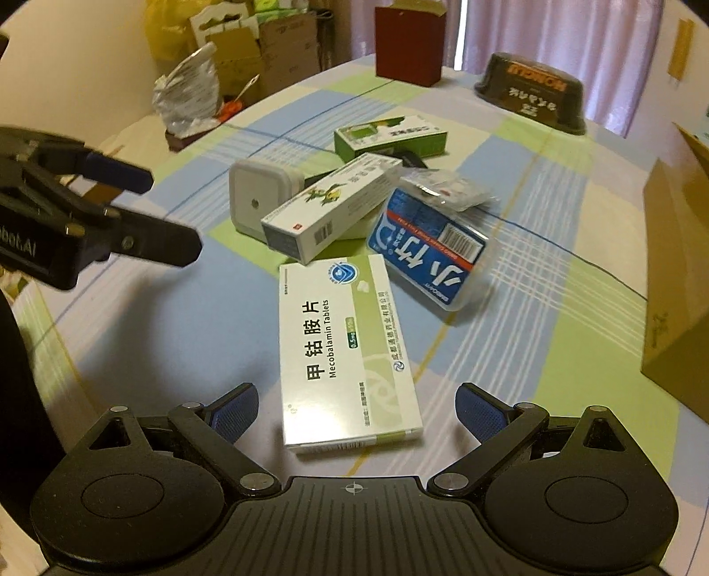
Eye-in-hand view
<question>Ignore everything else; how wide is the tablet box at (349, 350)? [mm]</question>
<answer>I'd put it at 69 mm.</answer>
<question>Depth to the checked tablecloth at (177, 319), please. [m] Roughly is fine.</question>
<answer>Somewhere near 0.22 m.</answer>
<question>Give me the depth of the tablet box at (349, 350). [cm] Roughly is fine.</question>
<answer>Looks like 18 cm.</answer>
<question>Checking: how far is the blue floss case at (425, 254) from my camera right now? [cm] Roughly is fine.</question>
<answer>It's roughly 20 cm from the lens.</answer>
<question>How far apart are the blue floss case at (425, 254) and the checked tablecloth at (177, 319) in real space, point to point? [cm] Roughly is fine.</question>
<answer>Somewhere around 18 cm.</answer>
